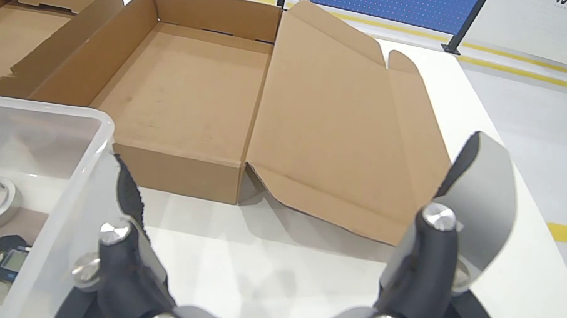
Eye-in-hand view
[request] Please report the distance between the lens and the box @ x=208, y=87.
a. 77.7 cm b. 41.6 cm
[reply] b
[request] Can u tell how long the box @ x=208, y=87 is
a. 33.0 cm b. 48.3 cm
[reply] b
